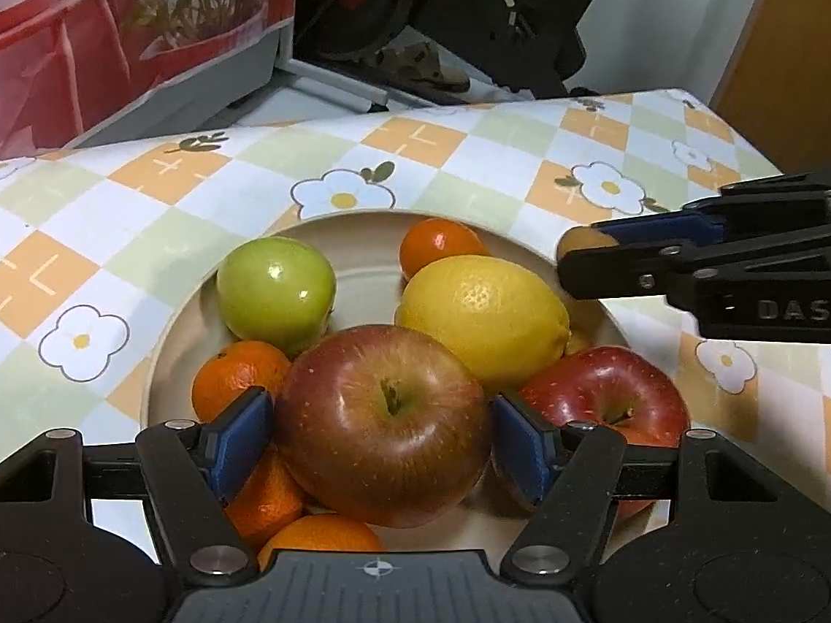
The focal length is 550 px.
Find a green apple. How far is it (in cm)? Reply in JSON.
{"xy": [277, 292], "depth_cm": 19.8}
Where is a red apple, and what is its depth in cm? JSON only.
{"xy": [606, 394], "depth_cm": 16.0}
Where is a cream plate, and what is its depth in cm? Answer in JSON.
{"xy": [186, 332], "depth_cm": 20.1}
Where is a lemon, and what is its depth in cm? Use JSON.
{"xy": [482, 321], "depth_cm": 18.5}
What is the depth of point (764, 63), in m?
0.606
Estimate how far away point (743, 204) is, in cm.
18.5
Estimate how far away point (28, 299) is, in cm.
22.8
